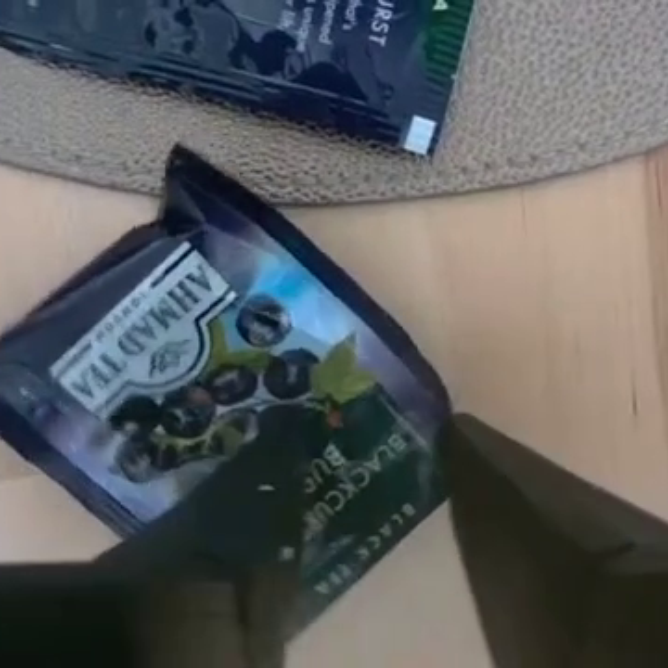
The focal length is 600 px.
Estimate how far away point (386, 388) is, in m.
0.094
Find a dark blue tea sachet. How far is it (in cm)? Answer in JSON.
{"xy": [210, 327], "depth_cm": 9.1}
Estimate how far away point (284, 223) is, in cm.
9.3
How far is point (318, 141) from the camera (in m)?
0.093
